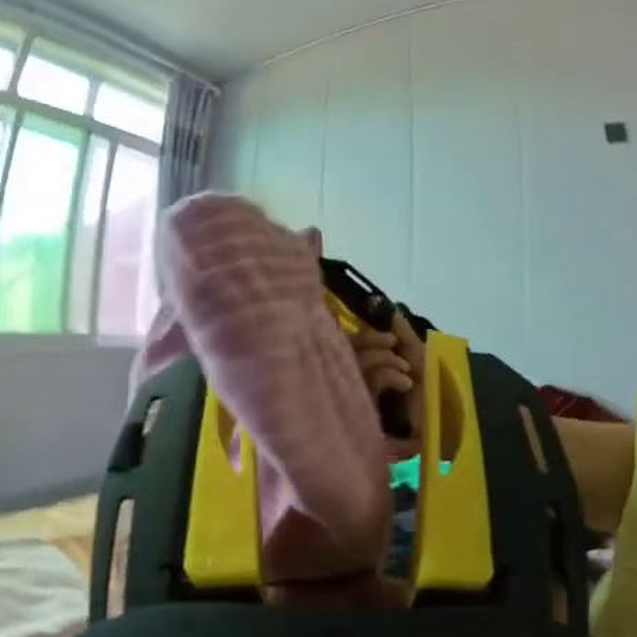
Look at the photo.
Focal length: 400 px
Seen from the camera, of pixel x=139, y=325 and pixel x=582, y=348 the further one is pixel x=139, y=325.
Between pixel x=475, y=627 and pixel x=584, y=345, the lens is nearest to pixel x=475, y=627.
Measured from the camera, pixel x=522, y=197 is 2.00 meters away.
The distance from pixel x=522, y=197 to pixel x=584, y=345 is 0.89 meters.
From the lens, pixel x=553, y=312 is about 1.88 meters away.
